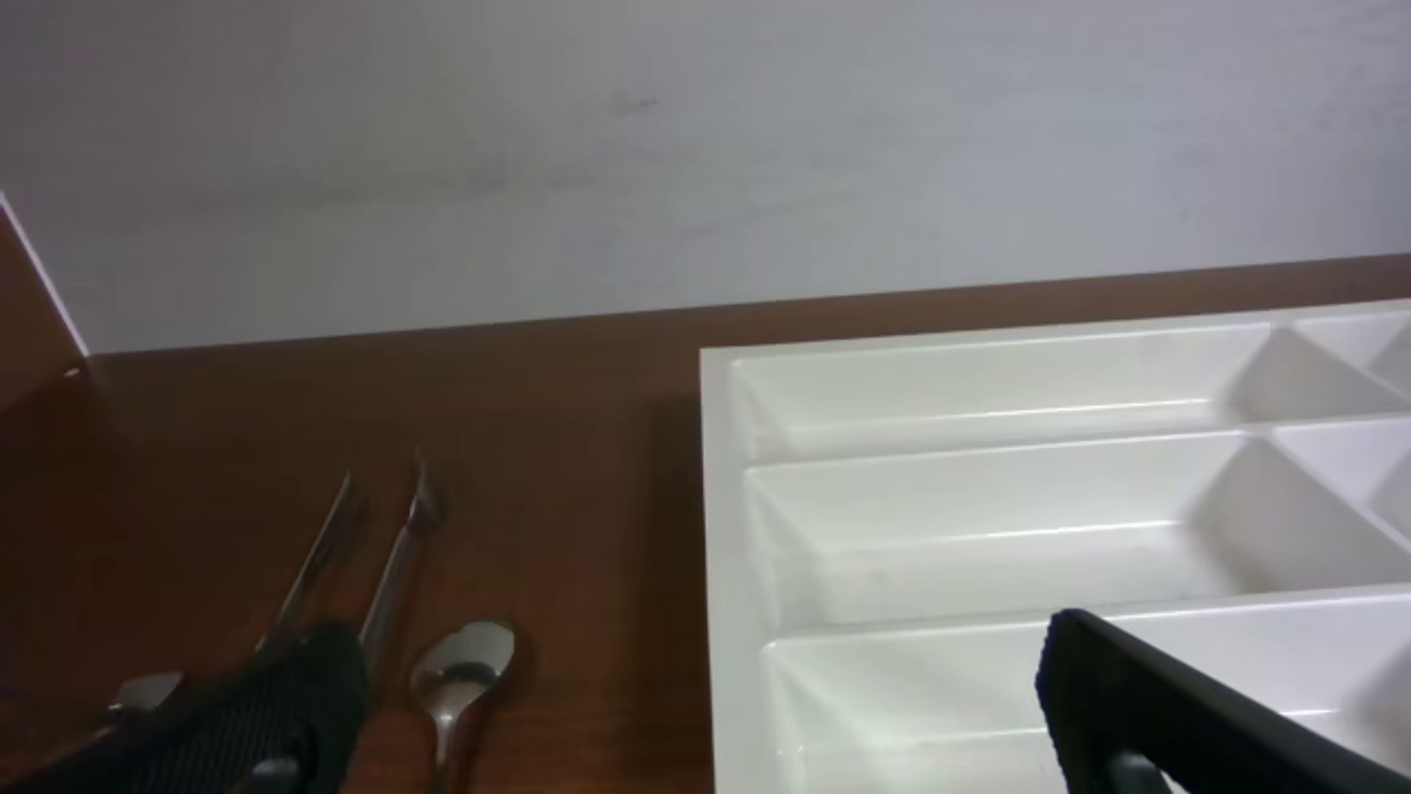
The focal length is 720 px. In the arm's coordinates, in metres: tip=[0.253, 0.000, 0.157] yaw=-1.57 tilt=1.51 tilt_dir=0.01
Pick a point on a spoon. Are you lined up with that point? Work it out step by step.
Spoon: pixel (464, 664)
Spot straight below the gripper: below the image
Offset right in the image ≈ -0.117 m
Offset up in the image ≈ 0.142 m
Image right, in the arm's axes = (cos(yaw), sin(yaw)) = (cos(-1.57), sin(-1.57)) = (0.001, -1.000)
Image up, in the arm's axes = (-sin(yaw), cos(yaw)) = (1.000, 0.001)
Move = offset right * image right + offset up * image up = -0.117 * (0.001, -1.000) + 0.142 * (1.000, 0.001) = (0.142, 0.117) m
New position = tip + move = (0.253, 0.000) + (0.142, 0.117) = (0.395, 0.117) m
Length of the move = sqrt(0.142^2 + 0.117^2) = 0.184 m
Lined up (within 0.02 m)? 0.184 >= 0.02, so no
